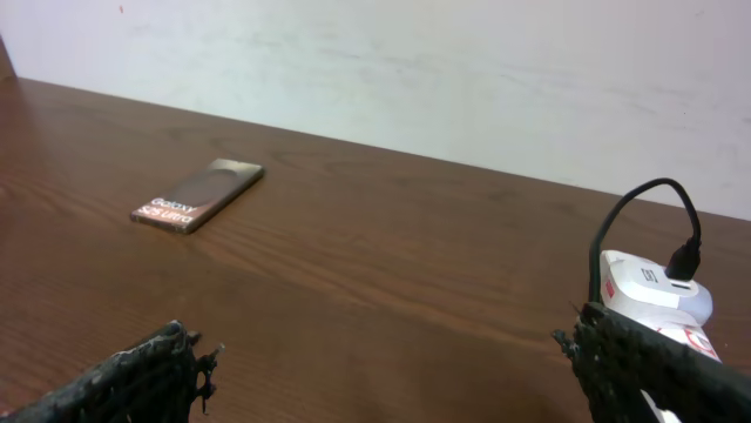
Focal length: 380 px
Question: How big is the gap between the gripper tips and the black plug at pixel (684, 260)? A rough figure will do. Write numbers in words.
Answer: three hundred thirteen millimetres

